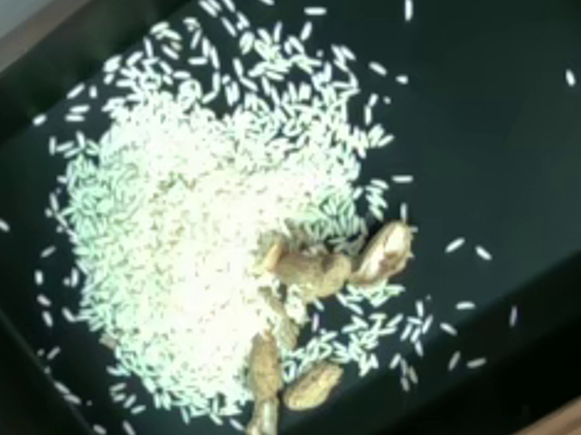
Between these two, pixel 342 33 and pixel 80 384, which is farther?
pixel 80 384

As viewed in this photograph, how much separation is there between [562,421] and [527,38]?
13.9 cm

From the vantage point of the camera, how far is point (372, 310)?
29.3 cm

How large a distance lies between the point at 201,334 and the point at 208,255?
3.1cm

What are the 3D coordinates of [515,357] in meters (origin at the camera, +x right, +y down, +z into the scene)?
(0.082, 0.052, 0.293)

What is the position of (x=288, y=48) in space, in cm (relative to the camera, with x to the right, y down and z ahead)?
(-0.1, -5.7, 28.1)

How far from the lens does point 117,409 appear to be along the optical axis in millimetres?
304

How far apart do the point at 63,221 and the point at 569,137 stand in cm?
18.1

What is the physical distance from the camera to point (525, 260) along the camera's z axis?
0.288 meters

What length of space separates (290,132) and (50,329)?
0.118m

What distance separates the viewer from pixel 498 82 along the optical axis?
0.280m

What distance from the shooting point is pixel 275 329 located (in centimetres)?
28.9

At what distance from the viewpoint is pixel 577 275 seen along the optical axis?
0.947 feet

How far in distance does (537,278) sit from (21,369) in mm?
194

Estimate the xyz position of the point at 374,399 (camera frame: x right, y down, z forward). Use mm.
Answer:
(31, 69, 298)

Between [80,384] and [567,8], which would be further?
[80,384]

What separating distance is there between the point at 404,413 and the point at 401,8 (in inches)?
5.69

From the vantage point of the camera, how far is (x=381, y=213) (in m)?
0.287

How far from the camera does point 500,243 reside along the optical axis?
0.944ft

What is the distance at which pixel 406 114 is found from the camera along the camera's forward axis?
28.2 centimetres
